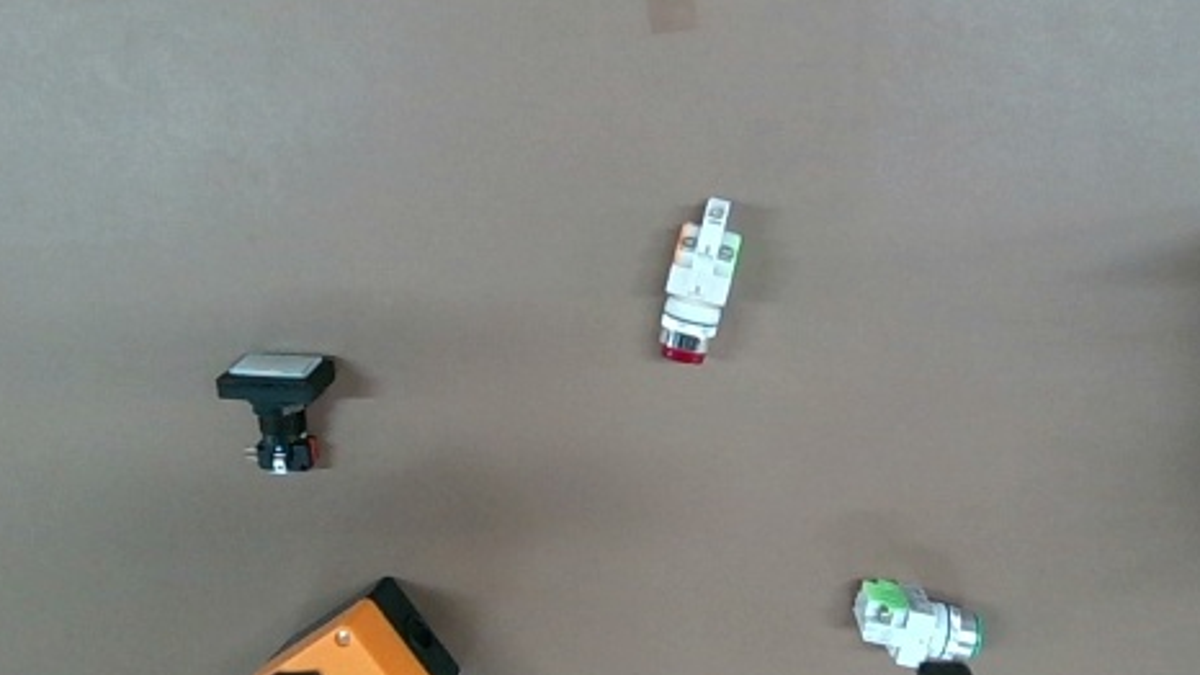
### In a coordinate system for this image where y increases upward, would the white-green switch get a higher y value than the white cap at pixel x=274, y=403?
no

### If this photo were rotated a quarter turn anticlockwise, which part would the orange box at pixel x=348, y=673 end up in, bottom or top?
bottom

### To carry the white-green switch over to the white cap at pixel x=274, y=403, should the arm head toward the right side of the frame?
no

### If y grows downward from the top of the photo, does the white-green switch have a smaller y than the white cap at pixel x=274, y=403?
no

